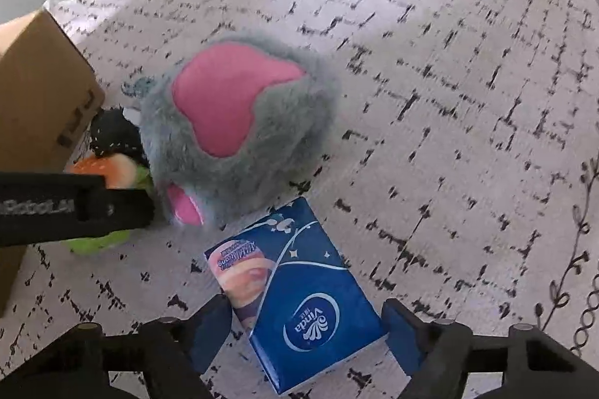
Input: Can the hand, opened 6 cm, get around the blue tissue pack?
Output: Yes.
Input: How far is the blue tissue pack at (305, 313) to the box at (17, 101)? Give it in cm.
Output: Roughly 21.9 cm.
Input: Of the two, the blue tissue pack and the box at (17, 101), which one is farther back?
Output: The box.
